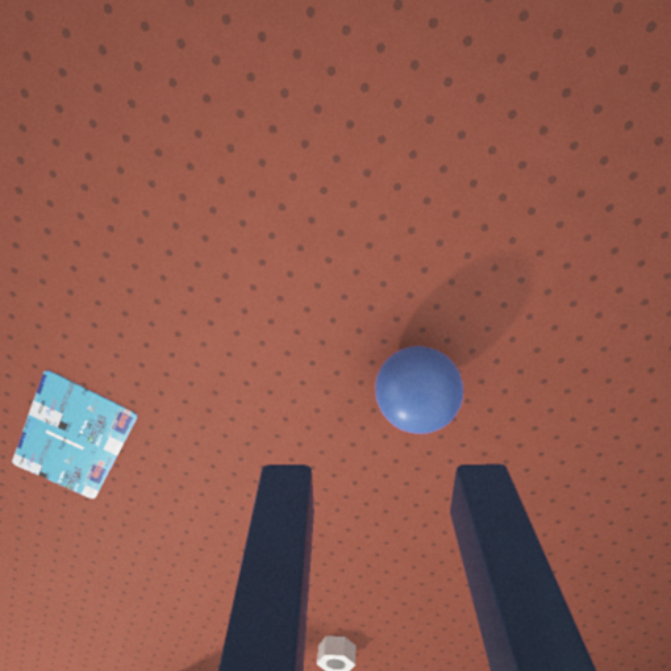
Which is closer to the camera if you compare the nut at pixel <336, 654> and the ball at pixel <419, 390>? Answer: The nearer one is the ball.
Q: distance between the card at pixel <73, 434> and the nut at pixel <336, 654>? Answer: About 25.1 centimetres, straight-line.
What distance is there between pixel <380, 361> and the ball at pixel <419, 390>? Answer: approx 4.0 centimetres
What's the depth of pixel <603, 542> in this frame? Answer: 27.5 centimetres.
